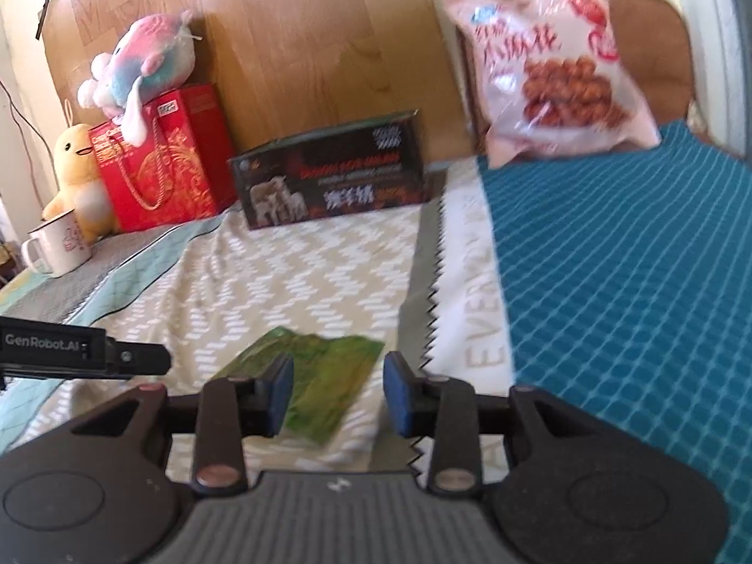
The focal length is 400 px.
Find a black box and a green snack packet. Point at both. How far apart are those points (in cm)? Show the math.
Black box: at (365, 164), depth ≈ 38.4 cm
Green snack packet: at (332, 368), depth ≈ 20.2 cm
Gap in the image plane ≈ 15.6 cm
Depth gap = 38.4 − 20.2 = 18.2 cm
Distance = √(gap in the image plane² + depth gap²) = √(15.6² + 18.2²) = 24.0 cm
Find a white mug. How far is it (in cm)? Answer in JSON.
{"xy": [57, 247], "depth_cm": 51.5}
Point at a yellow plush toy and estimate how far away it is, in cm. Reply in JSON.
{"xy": [81, 193], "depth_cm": 59.6}
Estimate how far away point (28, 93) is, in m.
0.689
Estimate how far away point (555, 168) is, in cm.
36.0
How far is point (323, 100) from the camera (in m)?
0.568
